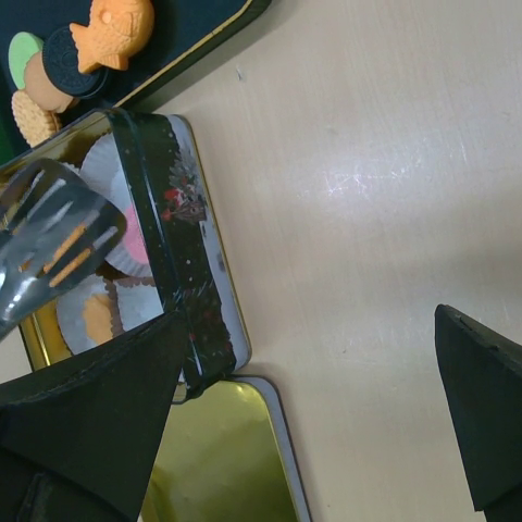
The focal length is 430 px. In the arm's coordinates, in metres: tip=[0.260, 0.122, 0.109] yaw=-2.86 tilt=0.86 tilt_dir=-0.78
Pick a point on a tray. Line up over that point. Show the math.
Tray: at (193, 27)
Spot straight below the gripper: (396, 278)
Error right in the picture: about -0.122 m
Error up in the picture: about 0.143 m
Picture right, in the arm's axes = (cos(yaw), sin(yaw)) = (cos(-2.86), sin(-2.86)) = (-0.961, -0.278)
Picture up, in the arm's axes = (-sin(yaw), cos(yaw)) = (0.278, -0.961)
Move = error right * picture right + error up * picture up = -0.122 * (-0.961, -0.278) + 0.143 * (0.278, -0.961) = (0.157, -0.104) m
Target = tip + move = (0.260, 0.122) + (0.157, -0.104) = (0.417, 0.018) m
Distance to move = sqrt(0.157^2 + (-0.104)^2) = 0.188 m
Lined up already (within 0.02 m)? 0.188 >= 0.02, so no
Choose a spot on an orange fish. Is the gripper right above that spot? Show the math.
Orange fish: at (120, 29)
Spot straight below the gripper: (396, 278)
Error right in the picture: about -0.160 m
Error up in the picture: about 0.142 m
Picture right, in the arm's axes = (cos(yaw), sin(yaw)) = (cos(-2.86), sin(-2.86)) = (-0.961, -0.278)
Picture up, in the arm's axes = (-sin(yaw), cos(yaw)) = (0.278, -0.961)
Move = error right * picture right + error up * picture up = -0.160 * (-0.961, -0.278) + 0.142 * (0.278, -0.961) = (0.193, -0.092) m
Target = tip + move = (0.260, 0.122) + (0.193, -0.092) = (0.453, 0.030) m
Distance to move = sqrt(0.193^2 + (-0.092)^2) = 0.214 m
Lined up (within 0.02 m)? 0.214 >= 0.02, so no
